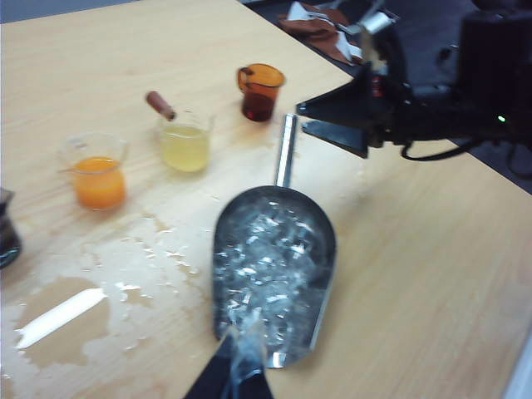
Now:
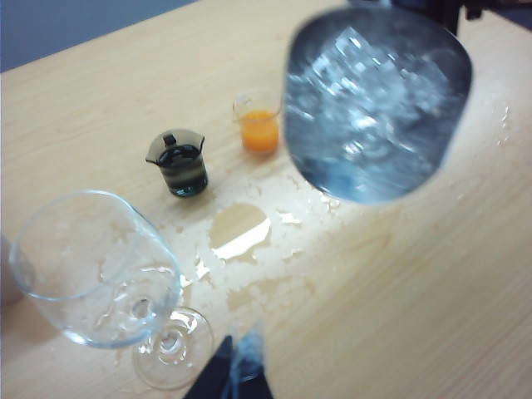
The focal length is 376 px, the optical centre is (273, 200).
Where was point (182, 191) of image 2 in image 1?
out of view
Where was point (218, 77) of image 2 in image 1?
[48, 111]
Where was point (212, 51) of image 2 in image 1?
[43, 79]
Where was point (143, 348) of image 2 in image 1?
out of view
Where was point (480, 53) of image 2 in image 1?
hidden
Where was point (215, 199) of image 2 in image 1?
[30, 275]
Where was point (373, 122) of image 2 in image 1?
moved
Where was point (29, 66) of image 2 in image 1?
out of view
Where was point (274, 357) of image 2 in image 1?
out of view
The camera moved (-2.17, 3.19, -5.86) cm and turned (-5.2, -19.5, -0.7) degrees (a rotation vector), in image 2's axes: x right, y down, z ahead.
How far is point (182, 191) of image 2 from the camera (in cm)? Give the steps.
In image 1: out of view, so can't triangulate
Depth ≈ 44.5 cm
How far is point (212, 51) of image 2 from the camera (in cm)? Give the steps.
In image 1: (43, 79)
Lens distortion: small
Corrected for the turn = (43, 79) rotated by (5.2, 19.5, 0.7) degrees = (191, 57)
Disparity in x = 191 − 212 = -21 px
Pixels from centre = 191 − 273 = -82 px
Depth = (focal length × move right − pixels from centre × move ahead) ÷ disparity = (376 × (-2.17) − (-82) × (-5.86)) ÷ (-21) = (-815.92 − 480.52) ÷ (-21) = -1296.44 ÷ (-21) = 61.7 cm
